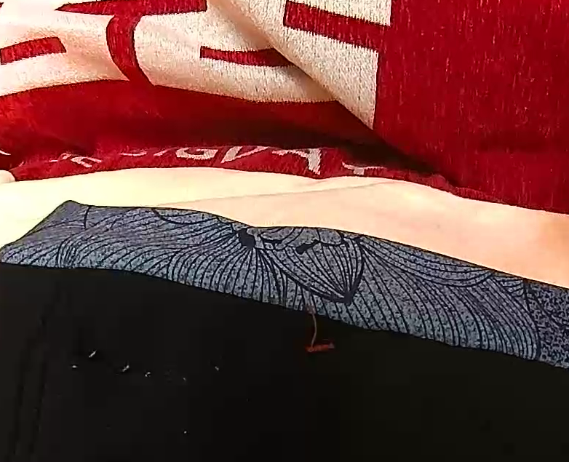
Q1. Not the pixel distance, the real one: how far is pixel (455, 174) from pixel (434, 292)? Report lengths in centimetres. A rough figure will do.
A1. 13

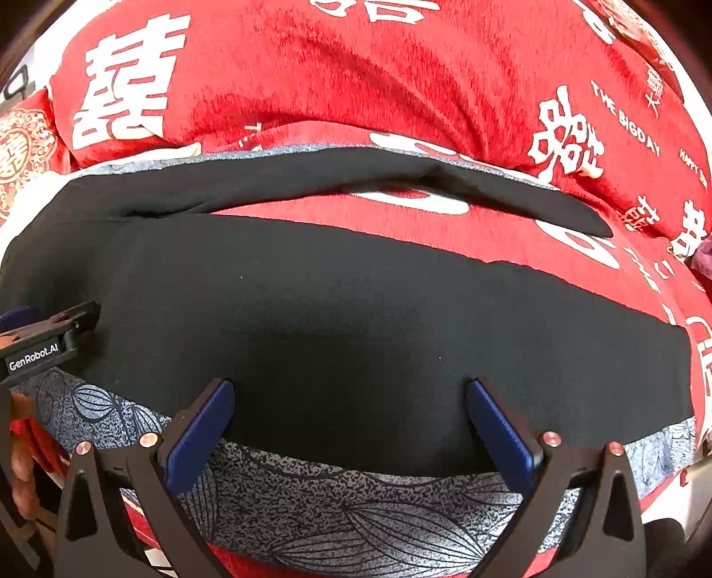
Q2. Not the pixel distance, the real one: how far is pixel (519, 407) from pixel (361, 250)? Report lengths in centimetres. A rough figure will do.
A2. 11

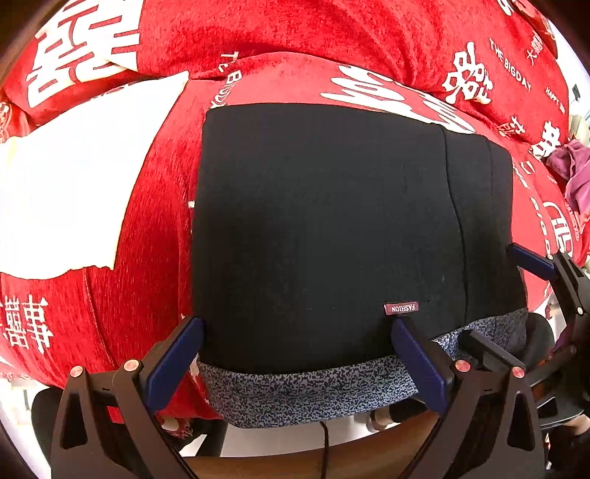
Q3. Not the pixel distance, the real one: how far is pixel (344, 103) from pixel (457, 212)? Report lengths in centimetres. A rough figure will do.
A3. 22

